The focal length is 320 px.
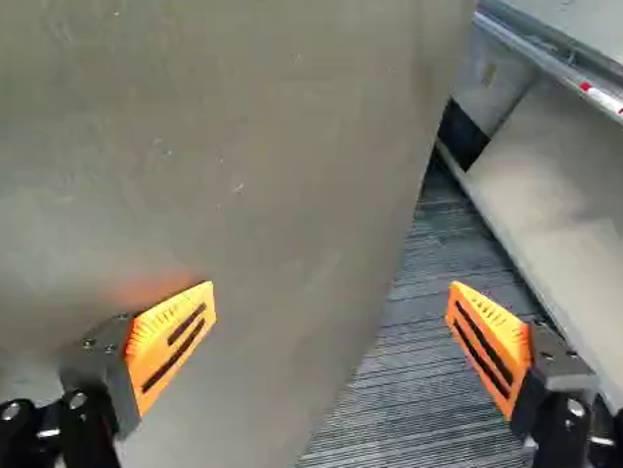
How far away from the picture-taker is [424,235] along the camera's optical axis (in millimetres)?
1274

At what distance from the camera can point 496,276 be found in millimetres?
1143

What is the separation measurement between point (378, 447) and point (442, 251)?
699mm

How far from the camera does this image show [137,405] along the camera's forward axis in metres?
0.127

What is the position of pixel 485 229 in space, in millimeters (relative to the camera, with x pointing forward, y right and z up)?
(1283, 711, 18)

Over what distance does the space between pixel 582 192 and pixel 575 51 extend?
412 millimetres

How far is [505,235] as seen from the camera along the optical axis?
3.883ft

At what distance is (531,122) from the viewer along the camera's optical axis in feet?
3.619

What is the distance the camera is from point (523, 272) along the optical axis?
108.1 cm

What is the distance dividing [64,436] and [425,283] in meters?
1.147

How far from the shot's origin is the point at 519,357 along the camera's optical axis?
0.121 metres

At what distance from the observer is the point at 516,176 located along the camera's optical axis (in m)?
1.172

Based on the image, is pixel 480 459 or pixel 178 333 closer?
pixel 178 333

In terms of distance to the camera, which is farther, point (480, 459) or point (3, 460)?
point (480, 459)

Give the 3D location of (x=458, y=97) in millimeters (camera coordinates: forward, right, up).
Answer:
(1734, 828, 771)

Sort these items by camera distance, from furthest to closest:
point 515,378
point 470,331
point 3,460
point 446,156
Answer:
point 446,156
point 470,331
point 515,378
point 3,460

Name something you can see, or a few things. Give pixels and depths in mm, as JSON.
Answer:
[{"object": "metal rail", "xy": [604, 98], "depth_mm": 632}]

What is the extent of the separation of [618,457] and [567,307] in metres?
1.132
